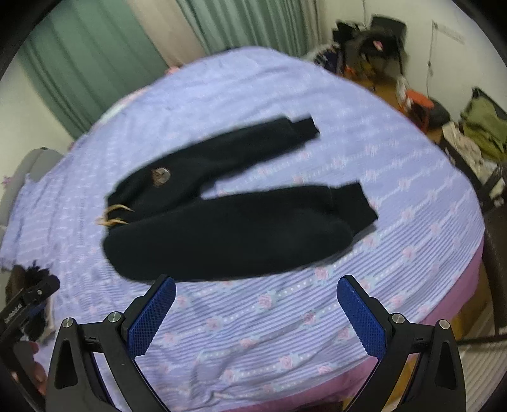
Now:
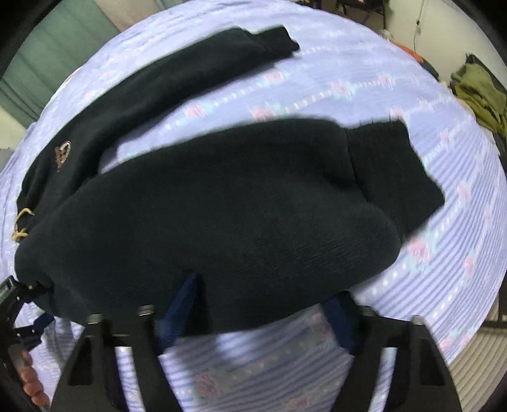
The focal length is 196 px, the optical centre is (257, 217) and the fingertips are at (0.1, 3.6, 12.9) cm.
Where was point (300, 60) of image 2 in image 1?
[319, 141]
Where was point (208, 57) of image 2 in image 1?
[269, 138]
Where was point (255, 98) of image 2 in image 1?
[294, 169]
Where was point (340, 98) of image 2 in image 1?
[337, 168]
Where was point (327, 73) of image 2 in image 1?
[333, 151]
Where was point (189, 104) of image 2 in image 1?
[259, 166]
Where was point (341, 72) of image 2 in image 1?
[341, 150]
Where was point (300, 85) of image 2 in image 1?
[317, 160]
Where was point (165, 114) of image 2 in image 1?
[244, 168]
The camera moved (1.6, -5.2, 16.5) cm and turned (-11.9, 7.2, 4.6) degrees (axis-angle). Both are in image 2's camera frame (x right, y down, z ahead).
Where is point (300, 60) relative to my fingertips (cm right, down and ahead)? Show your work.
In image 1: (319, 141)
Lens distortion: too large to triangulate
Estimated depth ≈ 16.7 cm
Right of the camera ≈ 5.0 cm
Down from the camera ≈ -18.1 cm
From the fingertips = (right, down, depth) − fingertips = (5.0, -18.1, 16.7) − (0.1, 3.6, 12.9) = (4.9, -21.7, 3.8) cm
Would the fingertips close on that exact spot? no
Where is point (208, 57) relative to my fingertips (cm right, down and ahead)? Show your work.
In image 1: (269, 138)
Lens distortion: too large to triangulate
Estimated depth ≈ 14.8 cm
Right of the camera ≈ -5.0 cm
Down from the camera ≈ -16.6 cm
From the fingertips = (right, down, depth) − fingertips = (-5.0, -16.6, 14.8) − (0.1, 3.6, 12.9) = (-5.1, -20.2, 1.9) cm
Would the fingertips close on that exact spot? no
